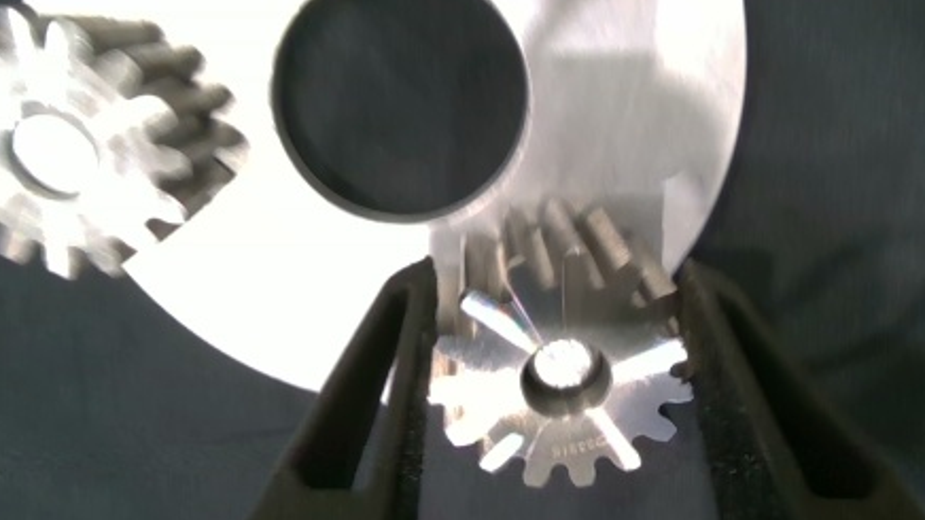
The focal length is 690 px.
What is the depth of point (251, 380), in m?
0.17
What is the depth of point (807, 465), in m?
0.09
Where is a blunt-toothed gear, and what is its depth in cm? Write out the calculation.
Position in the image: (77, 130)
Opposite edges: (56, 271), (82, 18)
Span in the image = √((82 − 56)² + (271 − 18)²) = 254 px
True span ≈ 4.1 cm
Depth = focal length × true span ÷ span in the image = 690 × 4.1 ÷ 254 = 11.1 cm
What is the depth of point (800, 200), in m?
0.16
